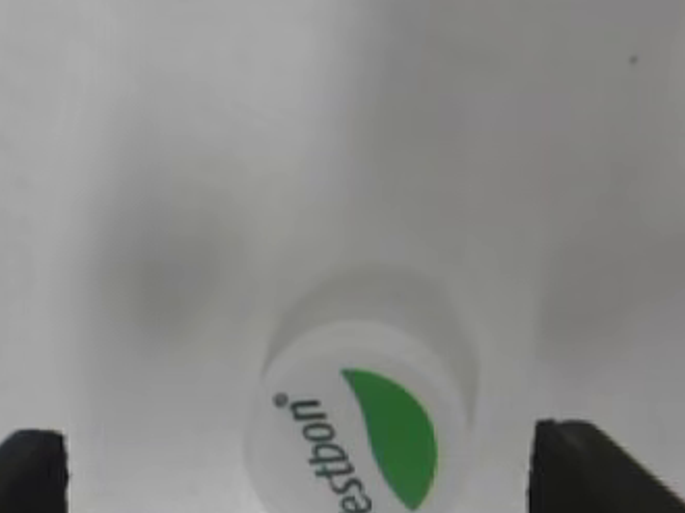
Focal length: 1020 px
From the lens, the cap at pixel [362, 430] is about 15 cm away.
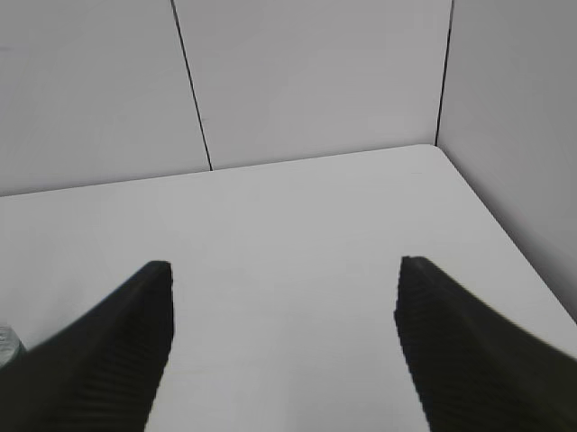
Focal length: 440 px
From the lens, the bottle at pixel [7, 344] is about 37 cm away.
